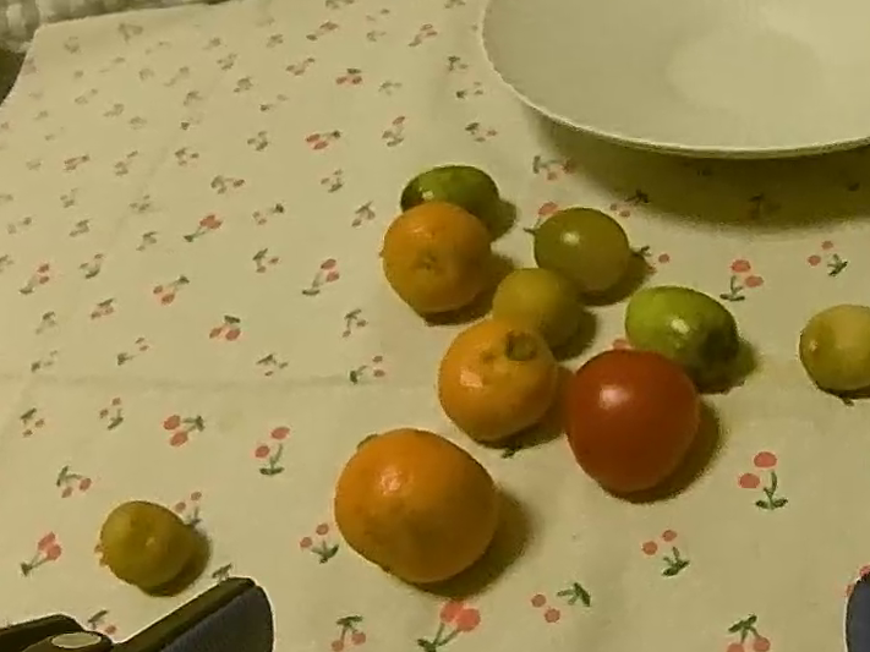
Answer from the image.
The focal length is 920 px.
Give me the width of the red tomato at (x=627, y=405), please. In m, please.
0.037m.
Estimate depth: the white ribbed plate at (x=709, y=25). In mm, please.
391mm.
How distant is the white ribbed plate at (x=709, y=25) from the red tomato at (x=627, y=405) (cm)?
22.7cm.
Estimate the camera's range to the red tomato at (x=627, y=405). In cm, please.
24.2cm.
